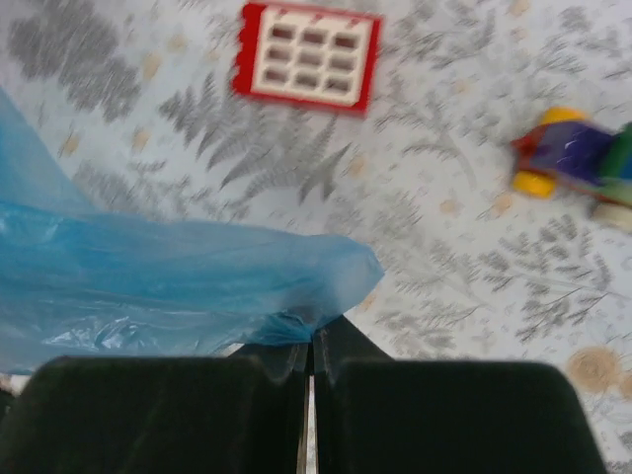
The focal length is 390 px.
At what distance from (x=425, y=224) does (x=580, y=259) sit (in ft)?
0.41

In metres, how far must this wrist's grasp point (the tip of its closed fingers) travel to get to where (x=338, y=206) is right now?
0.17

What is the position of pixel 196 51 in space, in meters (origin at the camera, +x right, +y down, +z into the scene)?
(-0.095, -0.150, 0.304)

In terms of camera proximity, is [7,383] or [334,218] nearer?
[334,218]

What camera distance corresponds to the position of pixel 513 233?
30.3cm

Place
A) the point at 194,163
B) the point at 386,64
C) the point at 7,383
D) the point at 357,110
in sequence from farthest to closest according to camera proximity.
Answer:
the point at 7,383
the point at 194,163
the point at 386,64
the point at 357,110

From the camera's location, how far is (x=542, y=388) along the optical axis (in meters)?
0.03

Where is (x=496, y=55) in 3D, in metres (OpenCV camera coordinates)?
(0.134, -0.138, 0.285)

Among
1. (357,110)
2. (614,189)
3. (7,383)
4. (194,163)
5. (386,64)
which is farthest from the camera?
(7,383)

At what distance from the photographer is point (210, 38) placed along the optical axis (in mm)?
302

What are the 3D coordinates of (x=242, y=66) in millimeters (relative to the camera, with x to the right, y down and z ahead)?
(-52, -123, 273)

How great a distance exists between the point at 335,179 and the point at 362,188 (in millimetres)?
23

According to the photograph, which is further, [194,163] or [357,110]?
[194,163]

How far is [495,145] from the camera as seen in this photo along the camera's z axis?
294mm

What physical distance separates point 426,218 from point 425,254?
1.13 inches

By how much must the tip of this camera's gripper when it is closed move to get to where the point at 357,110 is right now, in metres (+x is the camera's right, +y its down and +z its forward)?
(0.030, -0.110, 0.119)

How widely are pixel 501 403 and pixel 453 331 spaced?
30.9cm

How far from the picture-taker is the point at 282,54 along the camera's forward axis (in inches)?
10.55

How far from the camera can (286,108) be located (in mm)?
304

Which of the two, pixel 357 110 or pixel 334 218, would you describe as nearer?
pixel 357 110

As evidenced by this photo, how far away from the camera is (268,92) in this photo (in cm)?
27.2

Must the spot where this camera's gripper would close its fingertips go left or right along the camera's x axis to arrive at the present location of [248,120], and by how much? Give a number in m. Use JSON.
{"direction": "left", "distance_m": 0.053}

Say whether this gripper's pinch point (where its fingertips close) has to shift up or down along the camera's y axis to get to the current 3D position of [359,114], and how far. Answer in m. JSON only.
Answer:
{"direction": "up", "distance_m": 0.109}

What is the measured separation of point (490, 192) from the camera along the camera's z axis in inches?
11.80

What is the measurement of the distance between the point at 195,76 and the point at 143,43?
0.05 meters

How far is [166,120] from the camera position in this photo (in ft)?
1.03
